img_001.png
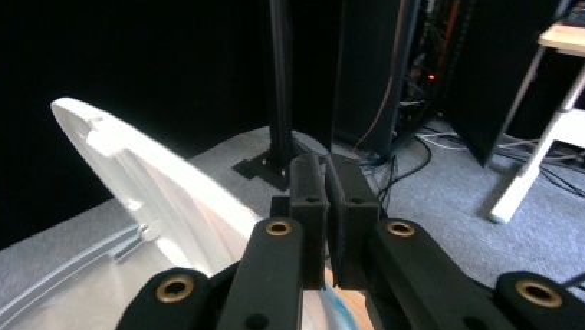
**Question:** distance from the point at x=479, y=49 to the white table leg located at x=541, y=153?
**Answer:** 0.55 m.

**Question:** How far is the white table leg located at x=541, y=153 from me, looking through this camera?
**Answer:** 1.41 m.

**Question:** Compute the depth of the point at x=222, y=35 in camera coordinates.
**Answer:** 1.24 m.

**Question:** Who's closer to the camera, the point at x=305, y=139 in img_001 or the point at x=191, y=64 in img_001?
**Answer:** The point at x=191, y=64 in img_001.

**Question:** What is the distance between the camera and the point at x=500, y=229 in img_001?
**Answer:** 1.29 m.

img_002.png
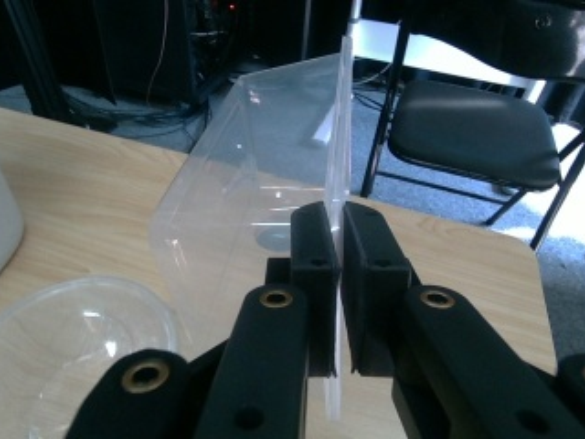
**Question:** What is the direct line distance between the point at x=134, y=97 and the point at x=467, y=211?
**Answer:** 1.37 m.

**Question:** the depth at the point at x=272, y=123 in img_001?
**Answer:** 1.48 m.

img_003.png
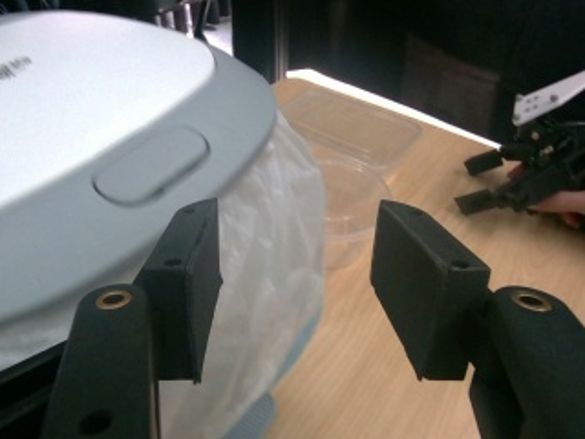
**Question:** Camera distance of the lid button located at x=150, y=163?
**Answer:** 0.13 m.

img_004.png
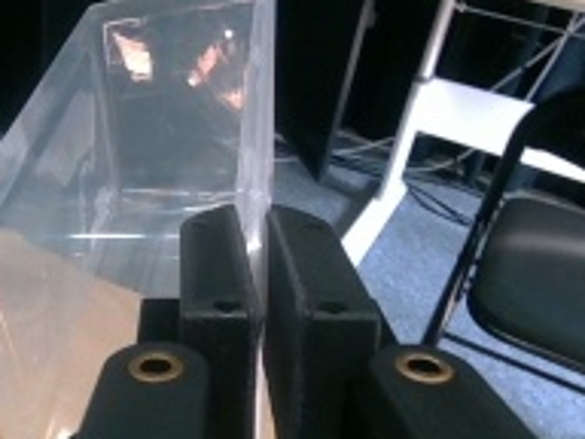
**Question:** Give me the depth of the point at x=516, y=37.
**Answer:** 1.87 m.

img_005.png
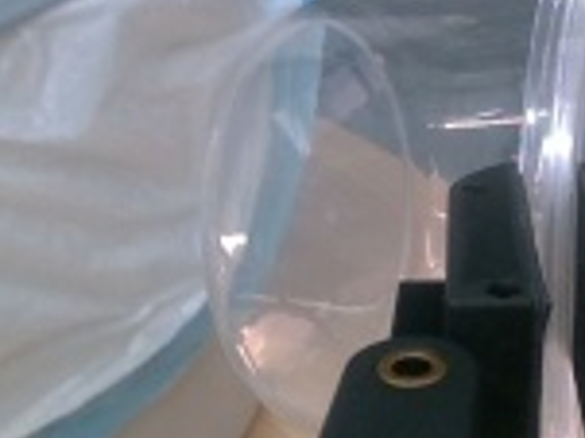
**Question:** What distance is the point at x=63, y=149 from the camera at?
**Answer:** 0.21 m.

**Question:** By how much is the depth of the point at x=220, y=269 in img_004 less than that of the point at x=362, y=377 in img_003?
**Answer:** 0.25 m.

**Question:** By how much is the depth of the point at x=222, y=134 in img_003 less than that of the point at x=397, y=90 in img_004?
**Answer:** 1.77 m.

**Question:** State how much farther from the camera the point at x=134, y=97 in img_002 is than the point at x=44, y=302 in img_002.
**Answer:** 1.39 m.

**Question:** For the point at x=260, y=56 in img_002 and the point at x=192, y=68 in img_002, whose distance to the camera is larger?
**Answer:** The point at x=260, y=56 in img_002.

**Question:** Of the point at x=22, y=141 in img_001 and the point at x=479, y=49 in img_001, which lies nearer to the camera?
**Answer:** The point at x=22, y=141 in img_001.

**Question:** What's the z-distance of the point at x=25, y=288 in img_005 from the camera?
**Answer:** 0.22 m.

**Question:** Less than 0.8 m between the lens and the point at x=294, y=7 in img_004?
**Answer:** No.

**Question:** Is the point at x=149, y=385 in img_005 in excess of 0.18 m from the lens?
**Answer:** Yes.

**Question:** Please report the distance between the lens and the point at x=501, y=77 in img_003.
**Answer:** 1.29 m.

